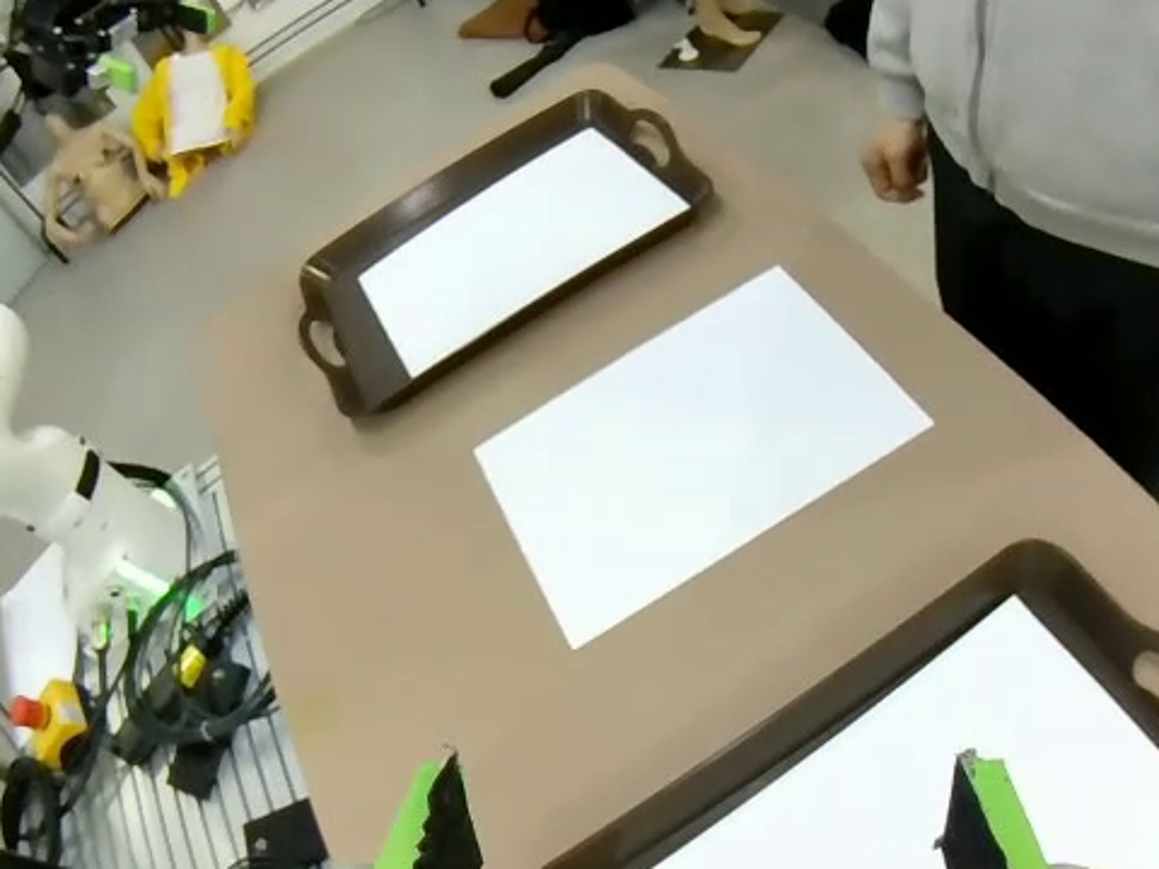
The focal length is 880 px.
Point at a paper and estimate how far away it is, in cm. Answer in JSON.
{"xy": [754, 409], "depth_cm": 64.3}
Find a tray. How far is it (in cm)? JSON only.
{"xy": [368, 375], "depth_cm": 77.0}
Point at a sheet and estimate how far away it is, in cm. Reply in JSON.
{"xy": [583, 203], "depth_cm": 80.9}
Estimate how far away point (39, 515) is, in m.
0.726
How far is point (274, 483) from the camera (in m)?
0.741
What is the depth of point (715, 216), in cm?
76.2
